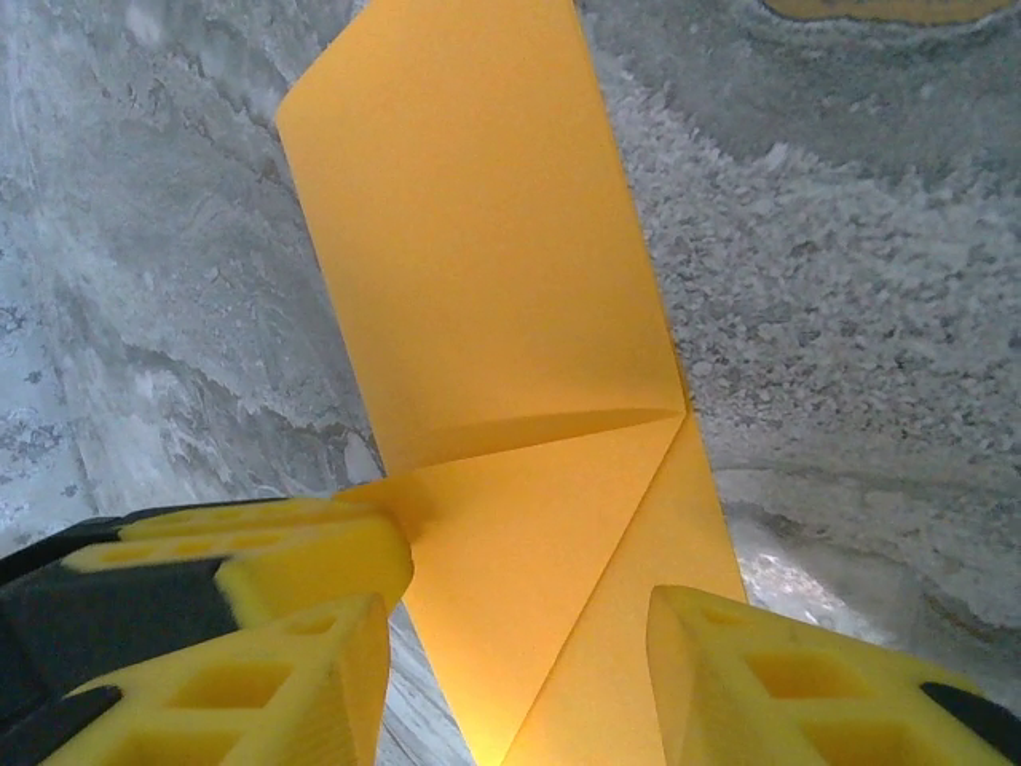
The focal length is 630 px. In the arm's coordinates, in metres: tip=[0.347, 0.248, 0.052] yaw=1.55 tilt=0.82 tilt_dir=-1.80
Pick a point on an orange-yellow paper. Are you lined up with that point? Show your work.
Orange-yellow paper: pixel (449, 136)
Spot straight below the gripper: (651, 534)
Error right in the image ~ -0.050 m
Error up in the image ~ 0.073 m
Image right, in the arm's axes = (cos(yaw), sin(yaw)) = (cos(1.55), sin(1.55)) = (0.021, 1.000)
Image up, in the arm's axes = (-sin(yaw), cos(yaw)) = (-1.000, 0.021)
Move = error right * image right + error up * image up = -0.050 * (0.021, 1.000) + 0.073 * (-1.000, 0.021) = (-0.074, -0.048) m
Target = tip + move = (0.347, 0.248) + (-0.074, -0.048) = (0.273, 0.200) m
Distance to move = sqrt((-0.074)**2 + (-0.048)**2) = 0.088 m
Lined up (within 0.02 m)? 0.088 >= 0.02, so no
